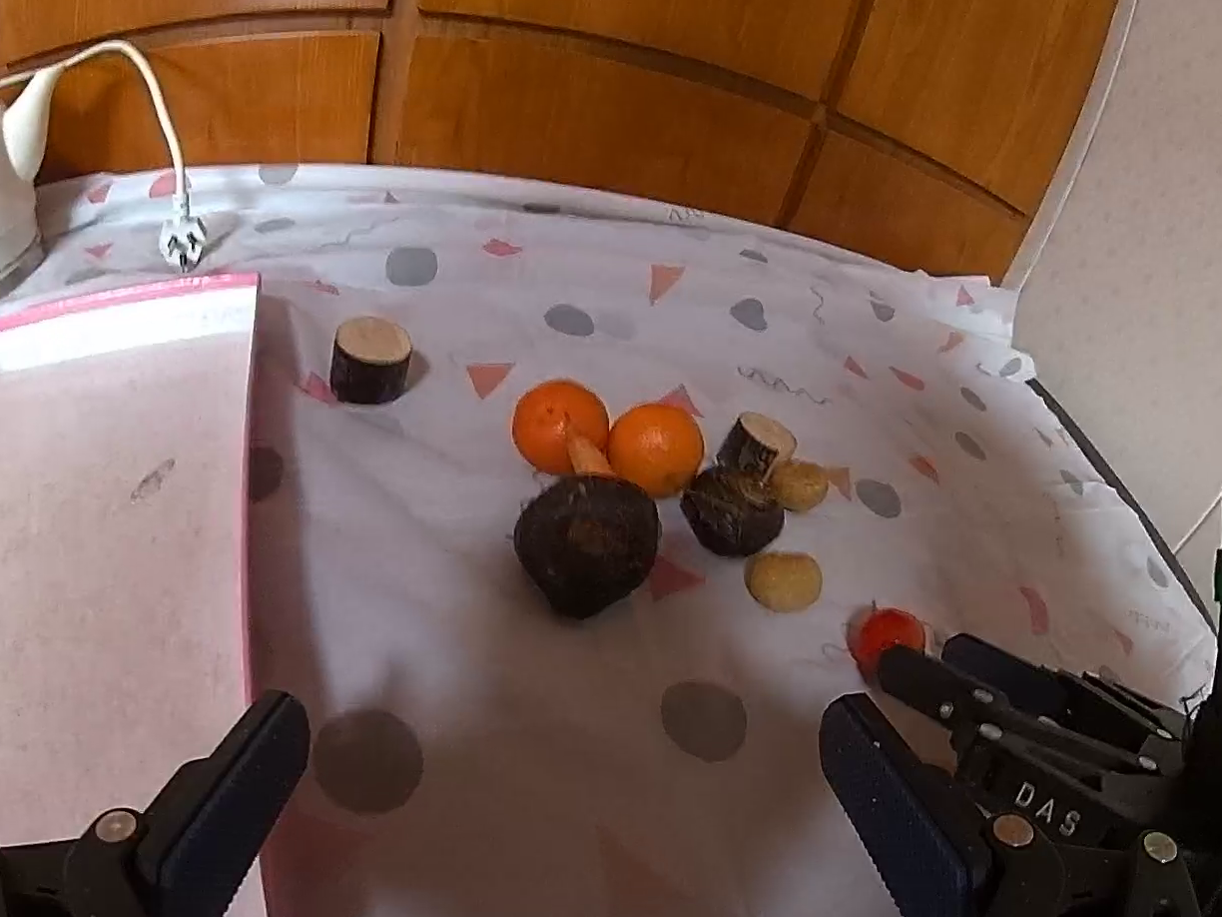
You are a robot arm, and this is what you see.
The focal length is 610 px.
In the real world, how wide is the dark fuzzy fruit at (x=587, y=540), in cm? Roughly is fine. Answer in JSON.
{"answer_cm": 5}

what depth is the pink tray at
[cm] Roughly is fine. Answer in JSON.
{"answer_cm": 18}

